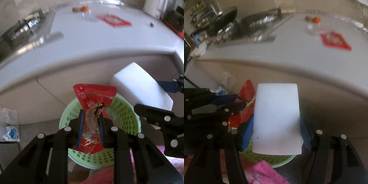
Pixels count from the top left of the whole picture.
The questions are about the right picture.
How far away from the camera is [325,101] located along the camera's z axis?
22.7 cm

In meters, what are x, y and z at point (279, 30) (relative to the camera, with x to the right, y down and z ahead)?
(0.011, -0.232, 0.268)

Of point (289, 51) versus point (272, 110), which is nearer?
point (272, 110)

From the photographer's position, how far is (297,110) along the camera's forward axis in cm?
10.6

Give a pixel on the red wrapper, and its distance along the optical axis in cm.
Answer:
(246, 90), 16.8 cm

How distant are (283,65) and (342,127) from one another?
366mm

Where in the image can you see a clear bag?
(313, 28)

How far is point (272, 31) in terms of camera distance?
0.907 feet

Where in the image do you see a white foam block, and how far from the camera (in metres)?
(277,117), 0.103 metres

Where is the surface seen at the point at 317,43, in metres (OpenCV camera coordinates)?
(0.110, -0.132, 0.188)

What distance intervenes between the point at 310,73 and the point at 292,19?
38.5cm

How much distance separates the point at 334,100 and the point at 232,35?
0.553 metres

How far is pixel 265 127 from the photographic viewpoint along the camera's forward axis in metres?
0.098

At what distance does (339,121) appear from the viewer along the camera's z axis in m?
0.265

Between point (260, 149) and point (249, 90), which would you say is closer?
point (260, 149)

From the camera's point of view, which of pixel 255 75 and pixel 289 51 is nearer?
pixel 289 51

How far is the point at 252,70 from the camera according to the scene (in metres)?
0.292

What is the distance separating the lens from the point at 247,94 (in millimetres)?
168

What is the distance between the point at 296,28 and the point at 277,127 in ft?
1.074

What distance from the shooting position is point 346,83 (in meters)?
0.122
